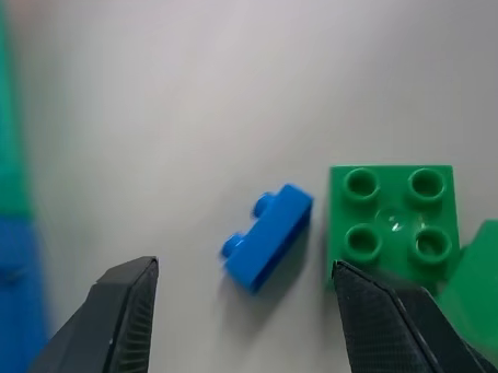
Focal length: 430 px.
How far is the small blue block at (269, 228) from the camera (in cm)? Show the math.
Real size ~ 3.1 cm
Endpoints: (232, 278), (299, 189)
Size in pixels = sqrt((299 - 232)**2 + (278 - 189)**2) = 111 px
Depth = focal length * real size / size in pixels = 430 * 3.1 / 111 = 12.0 cm
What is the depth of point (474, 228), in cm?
11.8
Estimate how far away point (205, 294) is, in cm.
13.0
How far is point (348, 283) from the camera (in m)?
0.103
